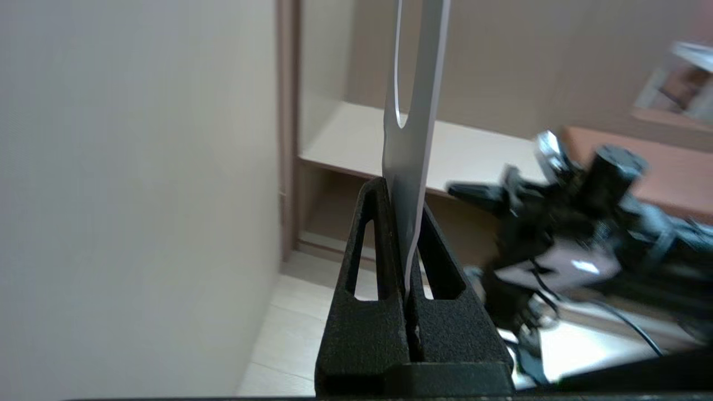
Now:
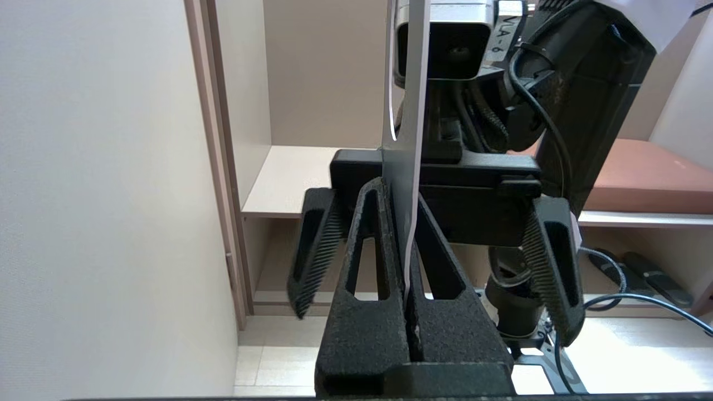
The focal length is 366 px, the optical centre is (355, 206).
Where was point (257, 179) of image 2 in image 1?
[322, 131]
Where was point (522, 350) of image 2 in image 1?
[502, 334]
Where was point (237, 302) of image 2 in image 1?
[285, 236]
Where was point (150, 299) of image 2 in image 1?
[200, 211]
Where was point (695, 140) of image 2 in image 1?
out of view
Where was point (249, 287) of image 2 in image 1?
[298, 226]
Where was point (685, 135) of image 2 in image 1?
out of view
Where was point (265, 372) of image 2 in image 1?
[296, 300]
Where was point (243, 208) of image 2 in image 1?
[302, 155]
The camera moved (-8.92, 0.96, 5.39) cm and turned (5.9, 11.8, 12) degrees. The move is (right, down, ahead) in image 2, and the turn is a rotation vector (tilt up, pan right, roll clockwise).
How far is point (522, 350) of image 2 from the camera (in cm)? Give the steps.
Match in image 1: (502, 334)
Lens distortion: small
Without the rotation = (502, 334) rotated by (-5.9, -11.8, -12) degrees = (450, 342)
Parallax in x = 450 - 522 = -72 px
Pixels from centre = 450 - 355 = 95 px
Depth = (focal length × move right - pixels from centre × move ahead) / parallax = (366 × (-8.92) - 95 × 5.39) / (-72) = (-3264.72 - 512.05) / (-72) = -3776.77 / (-72) = 52.5 cm
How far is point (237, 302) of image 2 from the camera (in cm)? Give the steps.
Match in image 1: (285, 236)
Lens distortion: small
Without the rotation = (285, 236) rotated by (-5.9, -11.8, -12) degrees = (214, 301)
Parallax in x = 214 - 237 = -23 px
Pixels from centre = 214 - 355 = -141 px
Depth = (focal length × move right - pixels from centre × move ahead) / parallax = (366 × (-8.92) - (-141) × 5.39) / (-23) = (-3264.72 - (-759.99)) / (-23) = -2504.73 / (-23) = 108.9 cm
